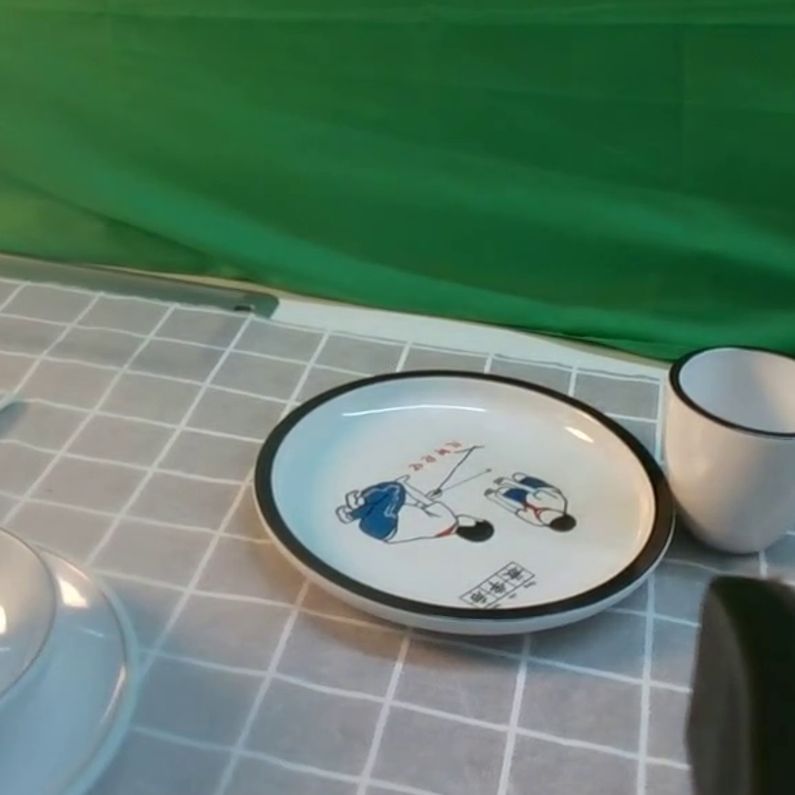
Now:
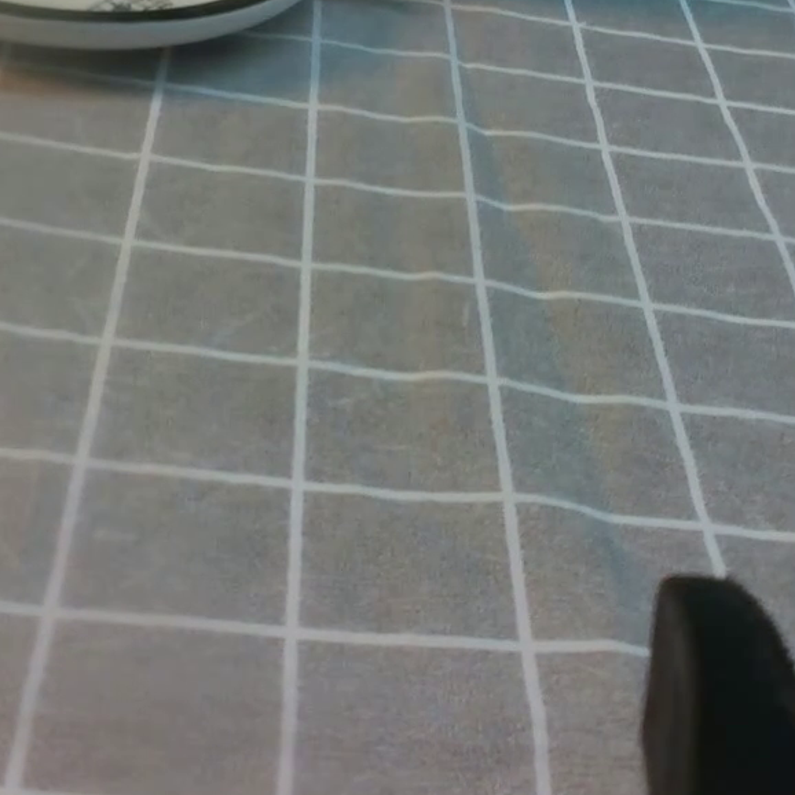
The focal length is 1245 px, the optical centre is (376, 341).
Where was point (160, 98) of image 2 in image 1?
[524, 671]
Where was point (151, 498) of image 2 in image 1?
out of view
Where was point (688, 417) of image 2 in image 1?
out of view
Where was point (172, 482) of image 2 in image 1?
out of view
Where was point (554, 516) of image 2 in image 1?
out of view
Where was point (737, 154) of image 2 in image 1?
out of view
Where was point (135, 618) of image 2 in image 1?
out of view
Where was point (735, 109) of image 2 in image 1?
out of view
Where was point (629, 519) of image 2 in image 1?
out of view
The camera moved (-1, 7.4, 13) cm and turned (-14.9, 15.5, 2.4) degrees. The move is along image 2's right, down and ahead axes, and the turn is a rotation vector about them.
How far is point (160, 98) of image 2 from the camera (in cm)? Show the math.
Same point in image 1: (524, 671)
Lens distortion: small
Corrected for the turn = (524, 671) rotated by (14.9, -15.5, -2.4) degrees = (191, 339)
Parallax in y = 339 − 98 = 241 px
Pixels from centre = 339 − 341 = -2 px
Depth = (focal length × move down − pixels from centre × move ahead) / parallax = (1245 × 7.4 − (-2) × 13) / 241 = (9213 − (-26)) / 241 = 9239 / 241 = 38.3 cm
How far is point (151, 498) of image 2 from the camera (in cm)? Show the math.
Same point in image 1: out of view, so can't triangulate
Depth by eye ≈ 27.3 cm
